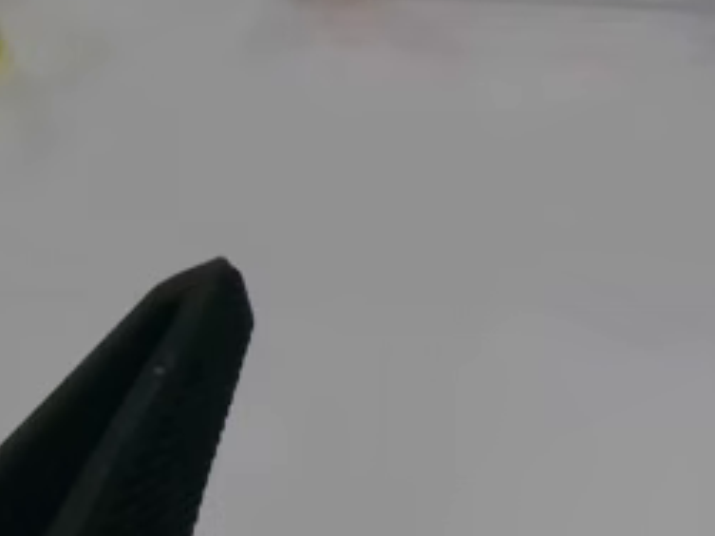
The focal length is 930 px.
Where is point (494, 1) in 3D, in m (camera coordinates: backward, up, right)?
(-0.510, 0.145, 0.076)

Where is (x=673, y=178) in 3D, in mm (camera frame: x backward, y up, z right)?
(-375, 38, 133)

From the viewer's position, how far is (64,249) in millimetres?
372

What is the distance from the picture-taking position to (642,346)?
303 millimetres

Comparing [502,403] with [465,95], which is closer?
[502,403]

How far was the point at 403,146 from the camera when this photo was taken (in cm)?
40.8

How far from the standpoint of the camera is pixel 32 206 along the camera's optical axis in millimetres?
395

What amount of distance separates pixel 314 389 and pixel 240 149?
14.8 centimetres

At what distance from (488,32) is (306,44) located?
0.093 meters

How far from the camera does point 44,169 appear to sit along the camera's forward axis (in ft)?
1.364

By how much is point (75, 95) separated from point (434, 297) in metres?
0.218

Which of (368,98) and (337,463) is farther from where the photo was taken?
(368,98)

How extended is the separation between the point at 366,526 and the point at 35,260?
0.176 metres

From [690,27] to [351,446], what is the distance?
1.048 feet

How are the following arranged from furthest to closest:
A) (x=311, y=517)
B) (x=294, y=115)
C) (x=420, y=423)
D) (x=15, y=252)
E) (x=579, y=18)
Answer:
1. (x=579, y=18)
2. (x=294, y=115)
3. (x=15, y=252)
4. (x=420, y=423)
5. (x=311, y=517)

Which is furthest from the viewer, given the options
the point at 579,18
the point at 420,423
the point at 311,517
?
the point at 579,18

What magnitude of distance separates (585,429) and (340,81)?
0.237 metres

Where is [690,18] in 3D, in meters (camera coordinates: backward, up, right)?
(-0.482, 0.135, 0.179)

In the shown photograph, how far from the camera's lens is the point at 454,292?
33.3cm

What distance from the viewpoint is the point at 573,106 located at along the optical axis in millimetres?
423

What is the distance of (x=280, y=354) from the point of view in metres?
0.318

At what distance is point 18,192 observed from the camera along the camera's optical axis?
1.326ft
